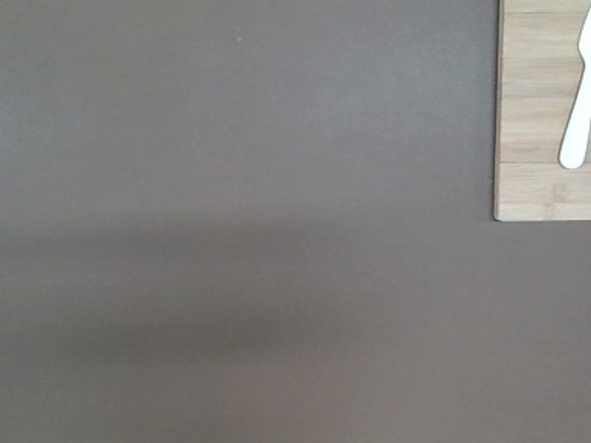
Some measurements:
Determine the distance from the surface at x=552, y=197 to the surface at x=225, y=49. 333 mm
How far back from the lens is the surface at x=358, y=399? Maybe 588 mm.
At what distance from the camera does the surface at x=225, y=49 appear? Roughly 561 mm from the viewpoint.
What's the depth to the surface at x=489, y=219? I'd say 559 mm.
